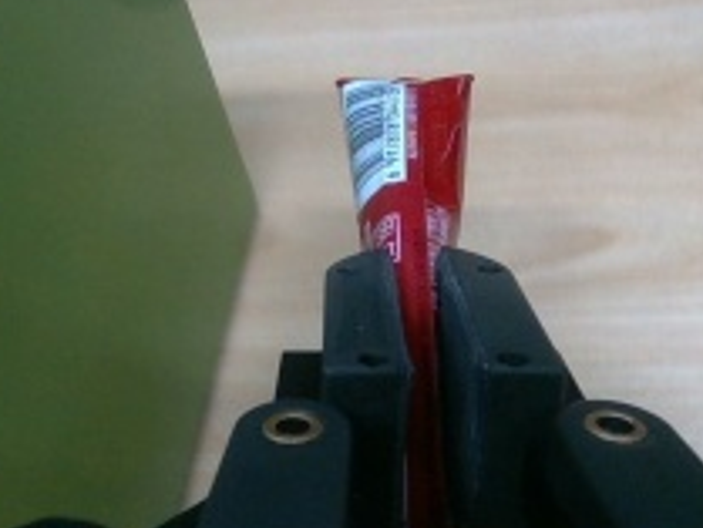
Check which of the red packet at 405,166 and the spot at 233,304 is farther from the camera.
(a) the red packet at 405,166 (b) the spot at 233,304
b
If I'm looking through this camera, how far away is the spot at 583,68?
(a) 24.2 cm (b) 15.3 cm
a
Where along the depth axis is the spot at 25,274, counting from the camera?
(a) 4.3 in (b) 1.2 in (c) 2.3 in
a
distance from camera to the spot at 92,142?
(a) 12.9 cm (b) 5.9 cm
a
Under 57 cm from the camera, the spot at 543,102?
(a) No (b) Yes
b
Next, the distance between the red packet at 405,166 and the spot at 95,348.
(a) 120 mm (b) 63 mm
b
